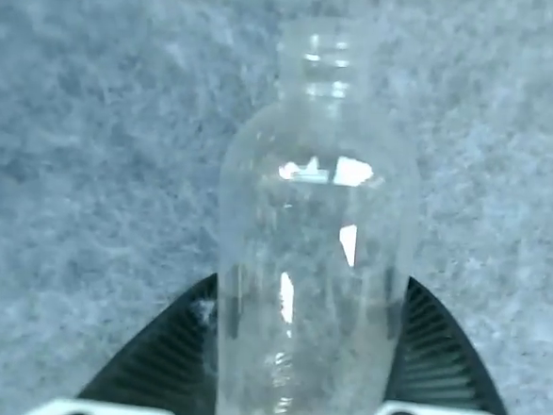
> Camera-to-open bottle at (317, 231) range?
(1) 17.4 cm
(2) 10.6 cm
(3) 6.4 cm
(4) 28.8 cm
(2) 10.6 cm
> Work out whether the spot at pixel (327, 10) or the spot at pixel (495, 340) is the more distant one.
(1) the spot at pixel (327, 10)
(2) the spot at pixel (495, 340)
(2) the spot at pixel (495, 340)
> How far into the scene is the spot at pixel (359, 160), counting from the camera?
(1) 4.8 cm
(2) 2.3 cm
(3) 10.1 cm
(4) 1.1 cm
(3) 10.1 cm
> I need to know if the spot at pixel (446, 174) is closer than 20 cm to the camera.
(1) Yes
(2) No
(1) Yes
